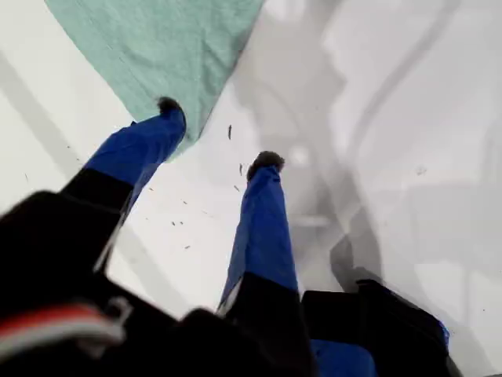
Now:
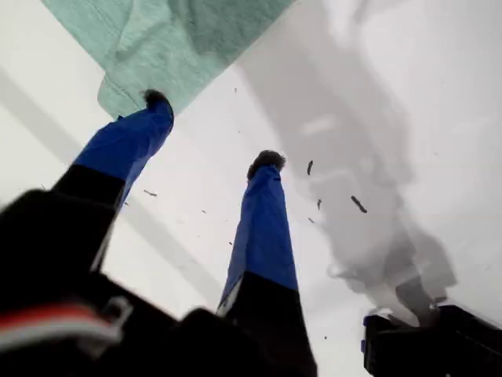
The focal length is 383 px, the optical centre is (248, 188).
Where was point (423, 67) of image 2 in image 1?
[307, 36]
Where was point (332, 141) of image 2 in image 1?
[252, 104]
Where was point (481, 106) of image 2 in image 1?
[349, 64]
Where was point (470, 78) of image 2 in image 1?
[338, 41]
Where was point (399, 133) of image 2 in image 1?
[298, 92]
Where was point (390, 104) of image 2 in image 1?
[288, 68]
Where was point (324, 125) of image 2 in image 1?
[245, 90]
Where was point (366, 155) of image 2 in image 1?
[277, 115]
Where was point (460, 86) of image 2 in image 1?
[332, 48]
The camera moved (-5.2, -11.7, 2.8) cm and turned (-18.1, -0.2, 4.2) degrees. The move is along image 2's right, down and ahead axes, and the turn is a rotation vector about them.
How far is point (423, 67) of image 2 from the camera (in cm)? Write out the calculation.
Match in image 1: (307, 36)
Lens distortion: small
Without the rotation = (307, 36) rotated by (18.1, 0.2, -4.2) degrees = (302, -136)
Parallax in y = -136 - 67 = -203 px
Pixels from centre = -136 - 188 = -324 px
Depth = (focal length * move down - pixels from centre * move ahead) / parallax = (383 * (-11.7) - (-324) * 2.8) / (-203) = (-4481.1 - (-907.2)) / (-203) = -3573.9 / (-203) = 17.6 cm
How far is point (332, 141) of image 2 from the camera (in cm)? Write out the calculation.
Match in image 1: (252, 104)
Lens distortion: small
Without the rotation = (252, 104) rotated by (18.1, 0.2, -4.2) degrees = (242, -37)
Parallax in y = -37 - 141 = -178 px
Pixels from centre = -37 - 188 = -225 px
Depth = (focal length * move down - pixels from centre * move ahead) / parallax = (383 * (-11.7) - (-225) * 2.8) / (-178) = (-4481.1 - (-630)) / (-178) = -3851.1 / (-178) = 21.6 cm
